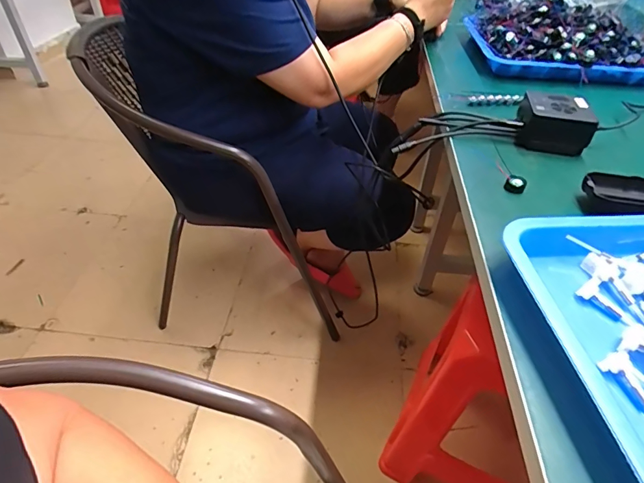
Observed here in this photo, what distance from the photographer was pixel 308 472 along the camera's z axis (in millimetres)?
925

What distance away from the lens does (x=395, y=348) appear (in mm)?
1168

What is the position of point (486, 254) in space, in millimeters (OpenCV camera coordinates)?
(149, 11, 376)

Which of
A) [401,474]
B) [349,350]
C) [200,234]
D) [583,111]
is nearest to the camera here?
[583,111]

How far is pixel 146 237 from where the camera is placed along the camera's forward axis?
1585 mm

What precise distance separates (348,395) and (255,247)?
0.64 metres

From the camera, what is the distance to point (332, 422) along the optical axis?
3.509 feet

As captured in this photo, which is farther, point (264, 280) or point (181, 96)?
point (264, 280)

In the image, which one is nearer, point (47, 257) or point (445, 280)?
point (445, 280)

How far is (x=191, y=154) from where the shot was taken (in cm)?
83.2

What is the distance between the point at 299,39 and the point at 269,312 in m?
0.86

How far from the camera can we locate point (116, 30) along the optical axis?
40.52 inches

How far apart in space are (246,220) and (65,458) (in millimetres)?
730

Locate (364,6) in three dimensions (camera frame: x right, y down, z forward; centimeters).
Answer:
(10.8, -59.8, 105.7)

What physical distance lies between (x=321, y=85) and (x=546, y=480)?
24.93 inches

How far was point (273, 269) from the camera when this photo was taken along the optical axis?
1430 millimetres

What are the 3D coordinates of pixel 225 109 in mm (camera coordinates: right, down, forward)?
(-188, -257, 809)

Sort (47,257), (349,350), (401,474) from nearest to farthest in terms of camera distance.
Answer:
(401,474)
(349,350)
(47,257)

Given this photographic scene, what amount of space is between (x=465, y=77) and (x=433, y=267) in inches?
24.86

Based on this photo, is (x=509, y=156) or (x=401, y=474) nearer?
(x=509, y=156)

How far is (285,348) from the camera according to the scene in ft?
3.82

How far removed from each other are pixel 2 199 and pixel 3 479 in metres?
1.89

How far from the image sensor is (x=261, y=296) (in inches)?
54.13
